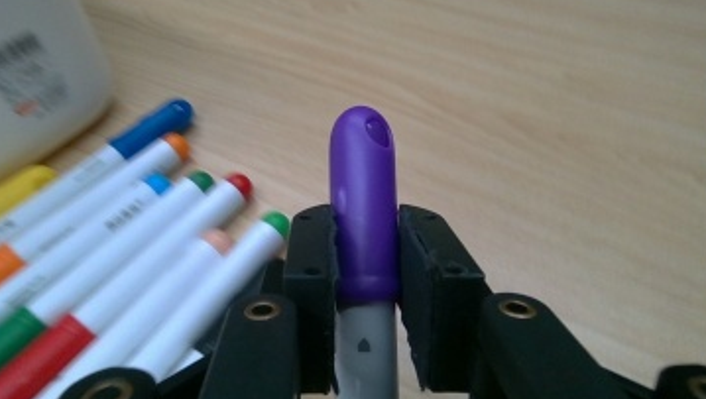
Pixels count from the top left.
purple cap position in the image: (364, 205)
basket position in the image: Not in the image
